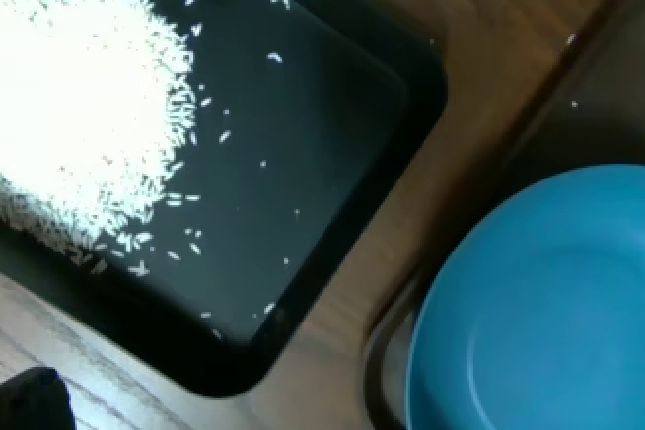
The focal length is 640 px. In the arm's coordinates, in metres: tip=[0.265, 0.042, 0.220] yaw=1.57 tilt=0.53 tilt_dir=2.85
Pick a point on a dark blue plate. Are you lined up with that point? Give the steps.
Dark blue plate: pixel (614, 281)
Spot straight below the gripper: (287, 261)
Gap right in the picture ≈ 0.173 m
Gap up in the picture ≈ -0.010 m
Picture right, in the arm's axes = (cos(yaw), sin(yaw)) = (cos(1.57), sin(1.57)) = (0.001, 1.000)
Picture up, in the arm's axes = (-sin(yaw), cos(yaw)) = (-1.000, 0.001)
Move = gap right × picture right + gap up × picture up = 0.173 × (0.001, 1.000) + (-0.010) × (-1.000, 0.001) = (0.010, 0.173) m
Goal = tip + move = (0.265, 0.042) + (0.010, 0.173) = (0.275, 0.215) m
Distance to move = √(0.010² + 0.173²) = 0.173 m
Lined up (within 0.02 m)? 0.173 ≥ 0.02, so no
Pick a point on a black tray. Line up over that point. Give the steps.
Black tray: pixel (330, 113)
Spot straight below the gripper: (287, 261)
Gap right in the picture ≈ 0.021 m
Gap up in the picture ≈ 0.075 m
Picture right, in the arm's axes = (cos(yaw), sin(yaw)) = (cos(1.57), sin(1.57)) = (0.001, 1.000)
Picture up, in the arm's axes = (-sin(yaw), cos(yaw)) = (-1.000, 0.001)
Move = gap right × picture right + gap up × picture up = 0.021 × (0.001, 1.000) + 0.075 × (-1.000, 0.001) = (-0.075, 0.021) m
Goal = tip + move = (0.265, 0.042) + (-0.075, 0.021) = (0.190, 0.063) m
Distance to move = √((-0.075)² + 0.021²) = 0.078 m
Lined up to begin with (within 0.02 m)? 0.078 ≥ 0.02, so no
